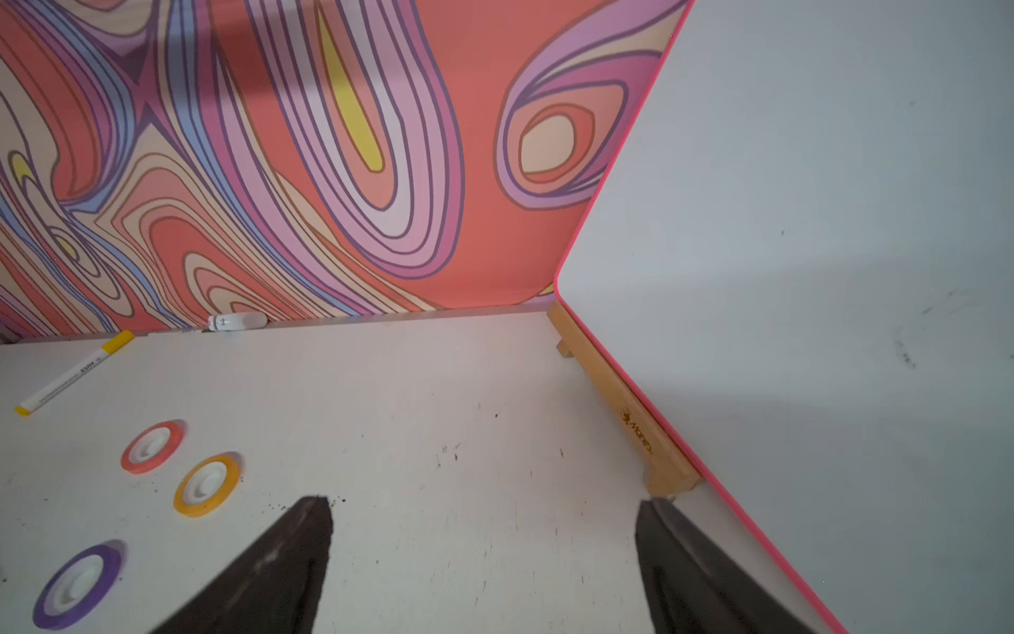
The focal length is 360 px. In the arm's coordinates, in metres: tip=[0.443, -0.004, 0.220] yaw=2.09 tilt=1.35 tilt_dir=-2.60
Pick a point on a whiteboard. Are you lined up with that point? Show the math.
Whiteboard: pixel (823, 274)
Where the gripper would land if lowered vertically: below the picture
Error right in the picture ≈ 0.174 m
Error up in the picture ≈ 0.121 m
Picture right, in the arm's axes = (cos(yaw), sin(yaw)) = (cos(2.09), sin(2.09)) = (-0.496, 0.868)
Picture up, in the arm's axes = (-sin(yaw), cos(yaw)) = (-0.868, -0.496)
Move = error right × picture right + error up × picture up = 0.174 × (-0.496, 0.868) + 0.121 × (-0.868, -0.496) = (-0.191, 0.091) m
New position = tip + move = (0.443, -0.004) + (-0.191, 0.091) = (0.252, 0.087) m
Length of the move = √((-0.191)² + 0.091²) = 0.212 m
Lined up (within 0.02 m)? 0.212 ≥ 0.02, so no
